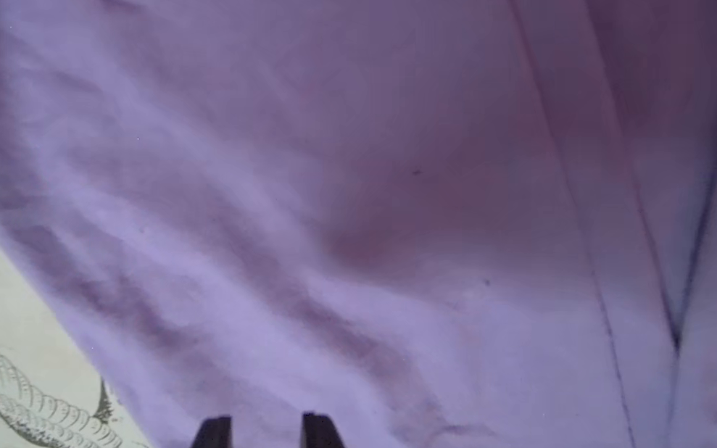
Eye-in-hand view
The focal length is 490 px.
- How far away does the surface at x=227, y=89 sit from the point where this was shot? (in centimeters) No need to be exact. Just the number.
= 10
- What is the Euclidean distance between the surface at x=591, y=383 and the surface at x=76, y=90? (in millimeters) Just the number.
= 137
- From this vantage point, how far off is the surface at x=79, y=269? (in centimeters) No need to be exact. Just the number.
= 12
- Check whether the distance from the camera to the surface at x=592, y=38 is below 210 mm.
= yes
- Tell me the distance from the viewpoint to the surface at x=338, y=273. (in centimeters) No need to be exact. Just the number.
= 12
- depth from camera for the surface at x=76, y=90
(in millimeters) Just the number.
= 92
